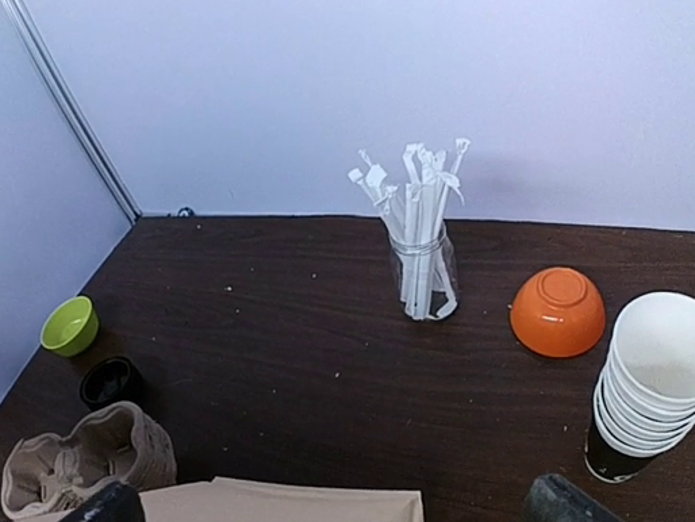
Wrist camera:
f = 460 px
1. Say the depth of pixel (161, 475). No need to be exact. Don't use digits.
sixteen inches
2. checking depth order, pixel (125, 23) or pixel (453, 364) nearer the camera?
pixel (453, 364)
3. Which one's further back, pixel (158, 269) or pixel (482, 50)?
pixel (158, 269)
